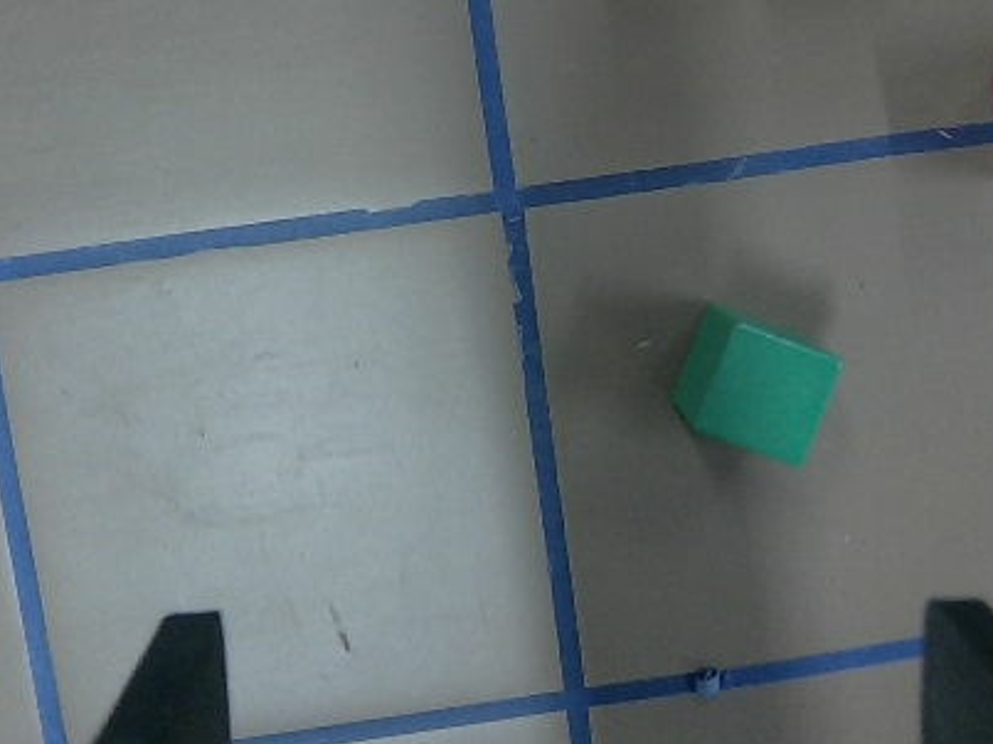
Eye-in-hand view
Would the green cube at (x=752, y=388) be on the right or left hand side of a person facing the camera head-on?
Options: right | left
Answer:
left
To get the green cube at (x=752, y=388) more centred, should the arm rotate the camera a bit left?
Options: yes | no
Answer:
no
